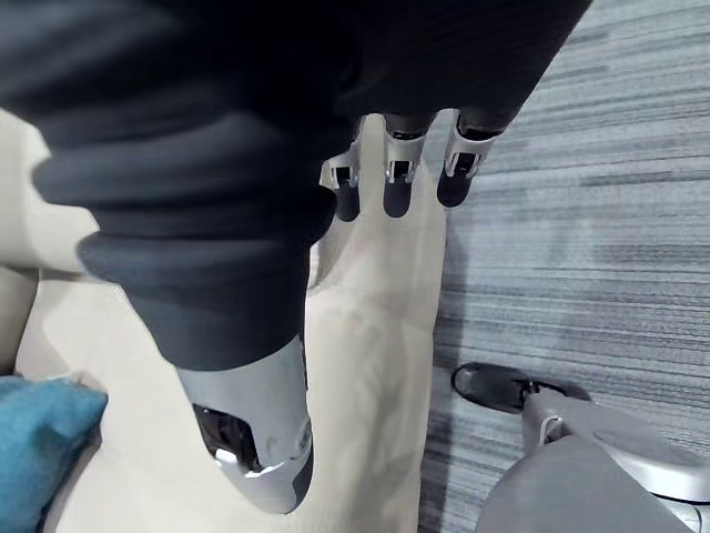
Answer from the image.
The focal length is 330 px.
### distance from camera to the spot at pixel column 601, row 372?
51.8 centimeters.

### Depth estimate for the spot at pixel column 602, row 272, please.
54.7 centimeters.

### Which is closer: the spot at pixel column 645, row 311, the spot at pixel column 546, row 146?
The spot at pixel column 645, row 311.

### Depth of the spot at pixel column 655, row 100 from the viewer?
56.8 centimeters.

### Depth estimate for the spot at pixel column 511, row 323, please.
58.4 centimeters.

### Report the depth value at the spot at pixel column 571, row 225.
58.0 centimeters.

### I'm wondering how far the spot at pixel column 546, row 146 is from the spot at pixel column 571, row 225.
16.6 centimeters.

